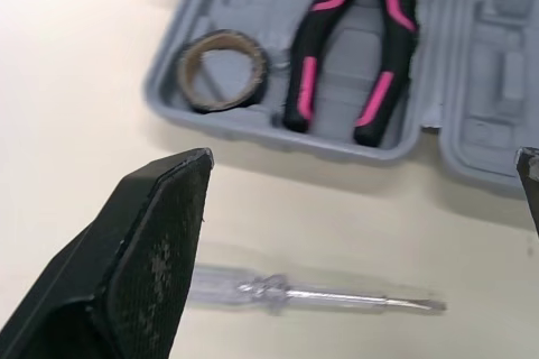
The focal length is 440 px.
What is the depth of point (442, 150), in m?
0.173
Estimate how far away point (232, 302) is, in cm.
17.0
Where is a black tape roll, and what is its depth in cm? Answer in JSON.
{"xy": [225, 39], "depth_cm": 20.7}
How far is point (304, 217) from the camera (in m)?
0.185
